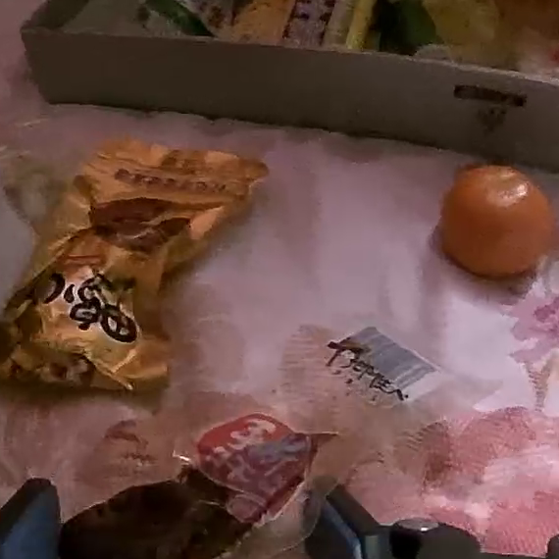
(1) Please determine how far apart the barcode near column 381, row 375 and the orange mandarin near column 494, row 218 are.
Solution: 5.7cm or so.
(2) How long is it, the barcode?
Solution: Best guess, 2.8cm.
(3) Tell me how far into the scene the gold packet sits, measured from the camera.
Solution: Its depth is about 21.0cm.
